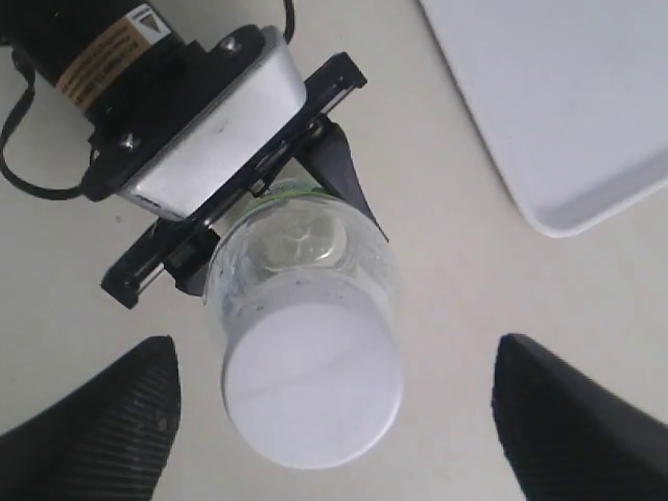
- the white tray vs the white bottle cap nearer: the white bottle cap
- true width of the white bottle cap: 41 millimeters
